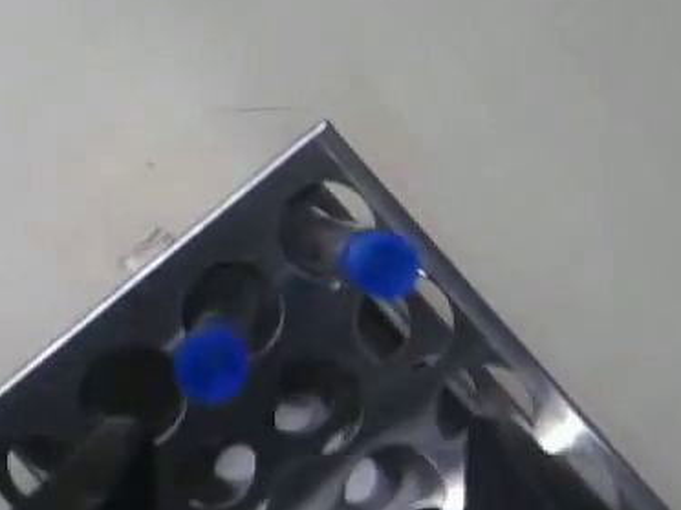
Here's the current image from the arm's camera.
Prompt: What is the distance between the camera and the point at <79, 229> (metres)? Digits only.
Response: 0.264

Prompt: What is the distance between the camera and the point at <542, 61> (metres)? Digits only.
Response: 0.293

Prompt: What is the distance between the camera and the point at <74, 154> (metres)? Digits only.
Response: 0.266

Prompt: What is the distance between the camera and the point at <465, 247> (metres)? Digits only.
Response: 0.283

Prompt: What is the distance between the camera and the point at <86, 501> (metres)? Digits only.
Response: 0.091

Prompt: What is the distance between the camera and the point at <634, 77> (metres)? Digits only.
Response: 0.298

